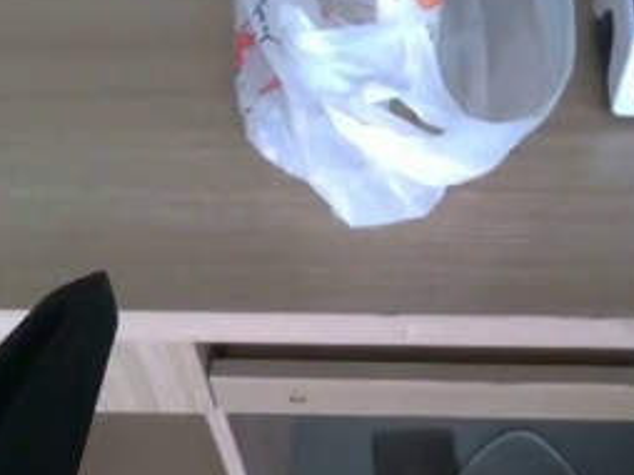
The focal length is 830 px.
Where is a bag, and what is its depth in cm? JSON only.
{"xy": [325, 76], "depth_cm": 36.7}
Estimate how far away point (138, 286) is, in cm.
44.8
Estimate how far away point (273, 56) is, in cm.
46.0
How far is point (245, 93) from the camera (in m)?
0.493
